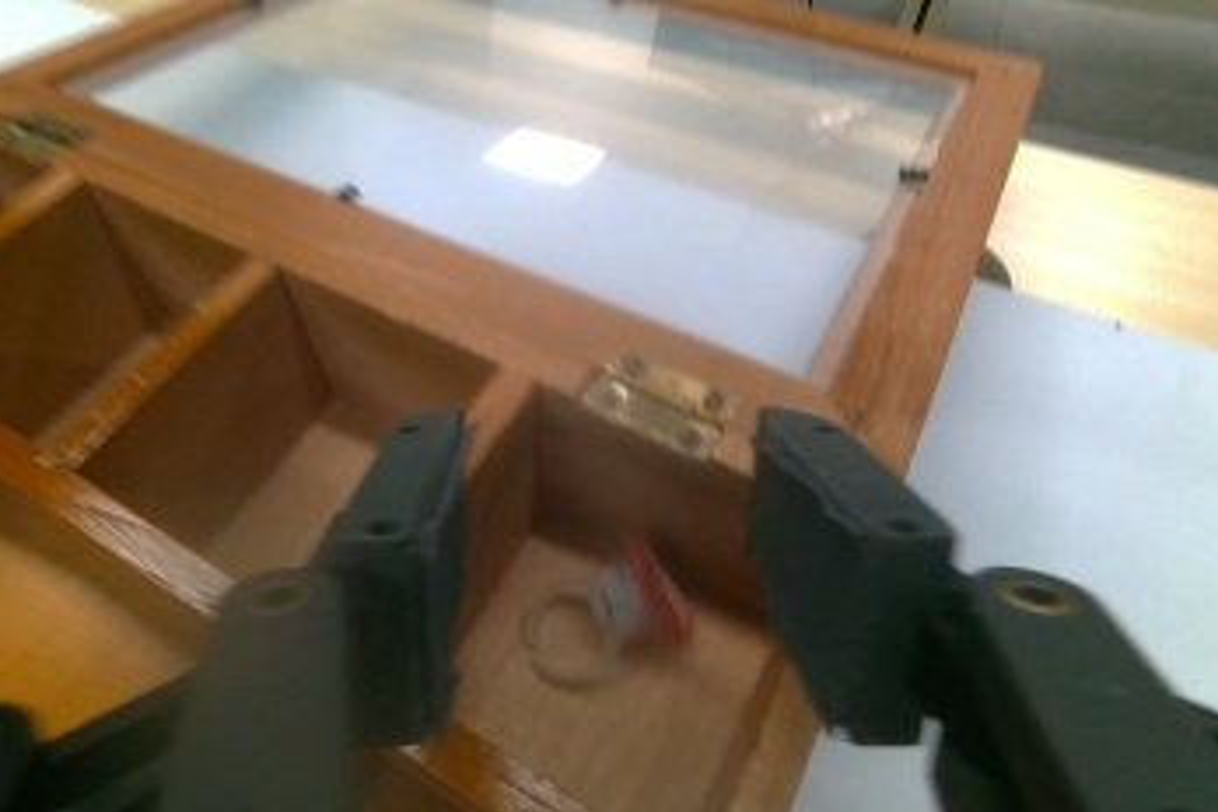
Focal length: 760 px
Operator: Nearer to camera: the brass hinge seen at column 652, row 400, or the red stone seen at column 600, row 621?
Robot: The brass hinge.
